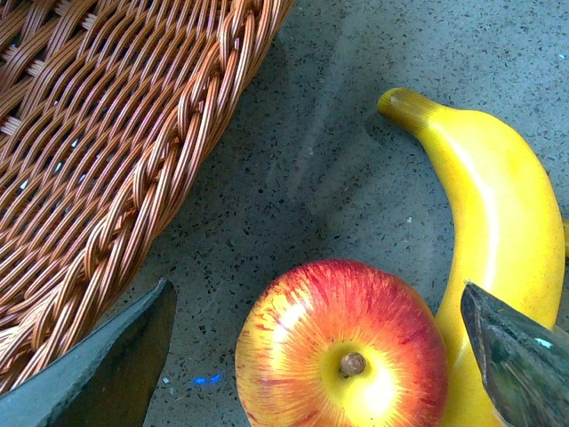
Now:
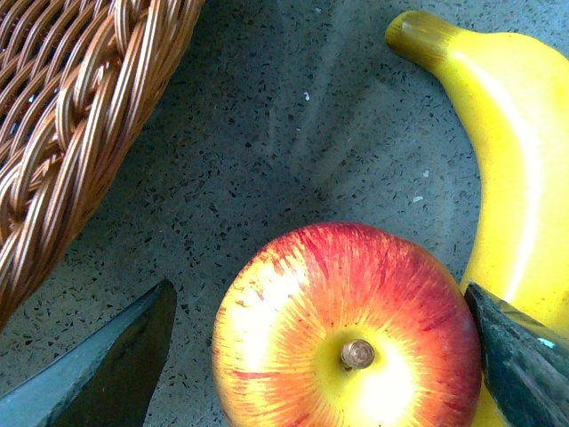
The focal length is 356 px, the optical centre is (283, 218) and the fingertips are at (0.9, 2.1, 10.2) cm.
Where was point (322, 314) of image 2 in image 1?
[325, 333]
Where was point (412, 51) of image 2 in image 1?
[399, 119]
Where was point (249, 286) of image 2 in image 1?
[267, 313]
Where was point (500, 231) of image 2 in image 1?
[468, 272]
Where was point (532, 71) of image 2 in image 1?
[493, 144]
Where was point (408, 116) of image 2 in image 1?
[395, 171]
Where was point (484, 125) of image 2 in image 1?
[457, 184]
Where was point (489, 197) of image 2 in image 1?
[460, 243]
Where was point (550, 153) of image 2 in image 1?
[506, 211]
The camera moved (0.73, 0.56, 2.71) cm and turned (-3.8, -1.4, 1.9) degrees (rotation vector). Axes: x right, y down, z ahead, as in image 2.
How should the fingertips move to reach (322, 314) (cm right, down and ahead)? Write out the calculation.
Same point in image 1: (325, 333)
Lens distortion: small
With the camera's turn undone = (325, 333) rotated by (3.8, 1.4, -1.9) degrees = (336, 306)
Parallax in x = 336 - 322 = 14 px
Pixels from centre = 336 - 283 = 53 px
Depth = (focal length * move right - pixels from centre * move ahead) / parallax = (356 * 0.73 - 53 * 2.71) / 14 = (259.88 - 143.63) / 14 = 116.25 / 14 = 8.3 cm
Right of the camera = (x - centre x) * depth / focal length = (322 - 283) * 8.3 / 356 = 0.9 cm
Down from the camera = (y - centre y) * depth / focal length = (314 - 218) * 8.3 / 356 = 2.2 cm
From the fingertips = (right, down, depth) - fingertips = (0.9, 2.2, 8.3) - (0.9, 2.1, 10.2) = (0.0, 0.1, -1.9) cm
Between the fingers? yes
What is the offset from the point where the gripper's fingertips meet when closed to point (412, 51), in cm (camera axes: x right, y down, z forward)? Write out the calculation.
Same point in image 1: (399, 119)
Lens distortion: small
With the camera's turn undone = (399, 119) rotated by (3.8, 1.4, -1.9) degrees = (407, 88)
Parallax in y = 88 - 51 = 37 px
Pixels from centre = 88 - 218 = -130 px
Depth = (focal length * move down - pixels from centre * move ahead) / parallax = (356 * 0.56 - (-130) * 2.71) / 37 = (199.36 - (-352.3)) / 37 = 551.66 / 37 = 14.9 cm
Right of the camera = (x - centre x) * depth / focal length = (412 - 283) * 14.9 / 356 = 5.4 cm
Down from the camera = (y - centre y) * depth / focal length = (51 - 218) * 14.9 / 356 = -7.0 cm
From the fingertips = (right, down, depth) - fingertips = (5.4, -7.0, 14.9) - (0.9, 2.1, 10.2) = (4.5, -9.1, 4.7) cm
Between the fingers? no
